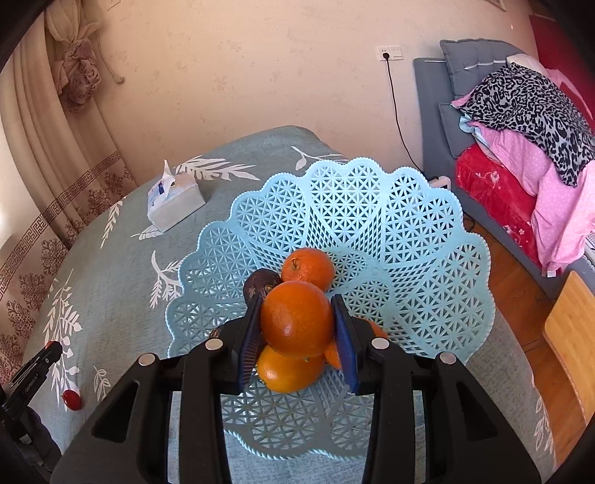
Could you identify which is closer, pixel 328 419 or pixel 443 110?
pixel 328 419

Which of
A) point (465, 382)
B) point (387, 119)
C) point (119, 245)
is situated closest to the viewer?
point (465, 382)

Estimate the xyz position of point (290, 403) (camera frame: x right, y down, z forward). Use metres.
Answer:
(-0.002, 0.096, 0.114)

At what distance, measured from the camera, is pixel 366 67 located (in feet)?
2.99

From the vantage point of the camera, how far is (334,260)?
194mm

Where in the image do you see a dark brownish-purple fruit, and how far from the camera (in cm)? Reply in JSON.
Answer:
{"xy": [261, 283], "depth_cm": 16.5}

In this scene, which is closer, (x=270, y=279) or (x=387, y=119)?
(x=270, y=279)

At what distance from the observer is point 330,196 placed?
0.21 m

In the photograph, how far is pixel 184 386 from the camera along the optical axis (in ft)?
0.18

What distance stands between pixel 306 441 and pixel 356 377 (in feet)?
0.28

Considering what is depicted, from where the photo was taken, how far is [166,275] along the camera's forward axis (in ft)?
0.83

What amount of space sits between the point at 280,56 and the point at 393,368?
1.21m

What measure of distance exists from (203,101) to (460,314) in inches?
46.63

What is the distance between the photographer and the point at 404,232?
0.16m

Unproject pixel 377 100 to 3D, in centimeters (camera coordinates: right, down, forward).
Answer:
(46.4, -80.4, 104.0)

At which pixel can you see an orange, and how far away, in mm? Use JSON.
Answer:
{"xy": [296, 318], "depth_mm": 98}

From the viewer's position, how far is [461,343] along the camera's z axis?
8.0cm

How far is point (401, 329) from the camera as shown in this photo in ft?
0.43

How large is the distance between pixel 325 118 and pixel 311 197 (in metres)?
1.06

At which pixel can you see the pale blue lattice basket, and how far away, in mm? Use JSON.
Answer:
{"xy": [409, 231], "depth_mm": 160}
